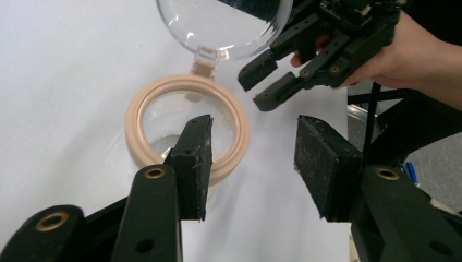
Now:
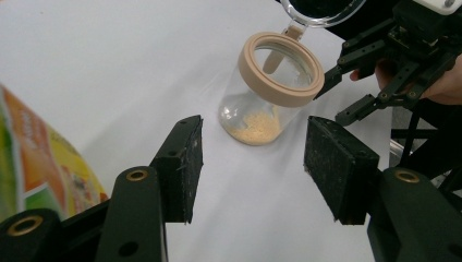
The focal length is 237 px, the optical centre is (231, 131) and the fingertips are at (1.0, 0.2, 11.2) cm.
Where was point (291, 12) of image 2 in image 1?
[191, 44]
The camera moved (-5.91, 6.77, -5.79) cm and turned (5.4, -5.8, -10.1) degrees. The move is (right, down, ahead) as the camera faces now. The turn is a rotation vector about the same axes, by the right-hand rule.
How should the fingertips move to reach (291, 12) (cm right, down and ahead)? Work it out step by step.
Same point in image 1: (191, 44)
Lens distortion: small
Without the rotation = (191, 44) rotated by (-5.4, 5.8, 10.1) degrees = (229, 66)
Shift in x = 229 - 291 = -62 px
Pixels from centre = 229 - 231 = -2 px
Depth = (focal length * move right - pixels from centre * move ahead) / shift = (237 * (-5.91) - (-2) * (-5.79)) / (-62) = (-1400.67 - 11.58) / (-62) = -1412.25 / (-62) = 22.8 cm
Right of the camera = (x - centre x) * depth / focal length = (291 - 231) * 22.8 / 237 = 5.8 cm
Down from the camera = (y - centre y) * depth / focal length = (12 - 131) * 22.8 / 237 = -11.4 cm
From the fingertips = (right, down, depth) - fingertips = (5.8, -11.4, 22.8) - (1.0, 0.2, 11.2) = (4.8, -11.6, 11.6) cm
If I closed now, would that point be between the fingertips? no
